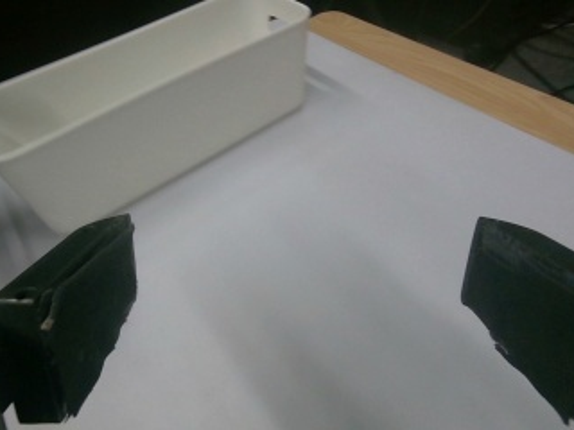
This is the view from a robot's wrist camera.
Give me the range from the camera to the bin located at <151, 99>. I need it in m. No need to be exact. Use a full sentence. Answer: The z-distance from the camera to the bin located at <151, 99> is 0.27 m.
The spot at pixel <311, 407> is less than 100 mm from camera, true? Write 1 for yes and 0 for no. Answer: 0
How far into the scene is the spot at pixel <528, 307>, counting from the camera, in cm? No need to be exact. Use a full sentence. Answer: Along the camera's viewing axis, the spot at pixel <528, 307> is 8 cm out.
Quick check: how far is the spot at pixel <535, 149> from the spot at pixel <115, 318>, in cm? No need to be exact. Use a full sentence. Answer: The estimated distance from the spot at pixel <115, 318> to the spot at pixel <535, 149> is 37 cm.
